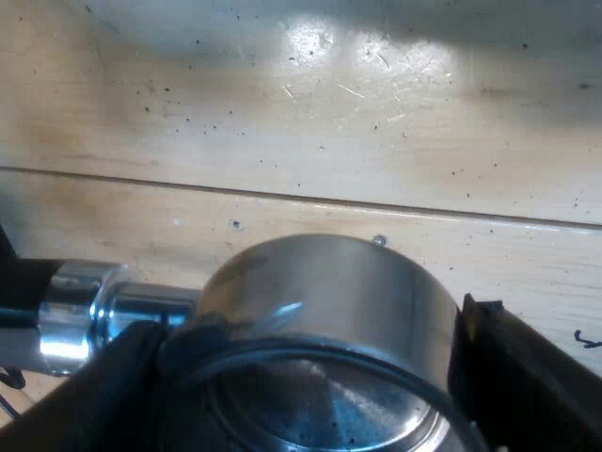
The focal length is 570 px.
Query: Check the photo: how much farther is the point at (x=169, y=184) than the point at (x=439, y=155)?
Result: 66 millimetres.
Query: How far from the camera would you say the light wooden tabletop at (x=310, y=113) is?
Result: 216 millimetres.
Query: Please tell me the depth of the point at (x=229, y=187) as seen from the camera.
Result: 255 millimetres.
Query: Along the viewing direction, how far away is the point at (x=125, y=380)?
Result: 85 millimetres.
Query: How far away does the point at (x=241, y=159) sit from the point where this was shot?
Result: 243 millimetres.
Query: Is the point at (x=548, y=390) in front of the point at (x=563, y=112), as seen from the camera?
Result: Yes.
Query: The point at (x=563, y=112) is how far from the light wooden tabletop at (x=310, y=113)?
Result: 87 millimetres.
